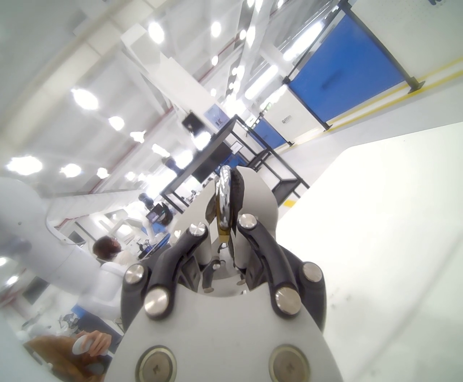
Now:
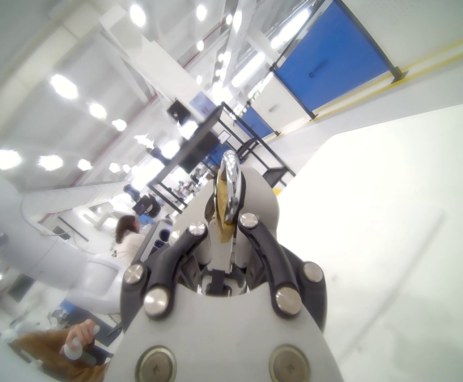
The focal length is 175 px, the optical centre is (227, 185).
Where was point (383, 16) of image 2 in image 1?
[397, 26]
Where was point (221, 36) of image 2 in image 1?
[235, 51]
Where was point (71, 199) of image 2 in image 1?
[89, 205]
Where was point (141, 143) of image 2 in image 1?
[157, 153]
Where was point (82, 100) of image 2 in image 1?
[102, 112]
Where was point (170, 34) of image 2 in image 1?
[186, 50]
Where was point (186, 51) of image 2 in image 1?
[202, 66]
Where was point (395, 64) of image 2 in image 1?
[411, 74]
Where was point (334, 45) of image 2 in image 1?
[347, 56]
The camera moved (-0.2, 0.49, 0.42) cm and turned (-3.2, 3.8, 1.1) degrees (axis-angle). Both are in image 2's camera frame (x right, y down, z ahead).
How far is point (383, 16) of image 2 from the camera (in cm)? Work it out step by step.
Match in image 1: (397, 26)
Lens distortion: too large to triangulate
Depth by eye ≈ 139.1 cm
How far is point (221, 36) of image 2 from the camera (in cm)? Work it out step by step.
Match in image 1: (235, 51)
Lens distortion: too large to triangulate
Depth by eye ≈ 344.1 cm
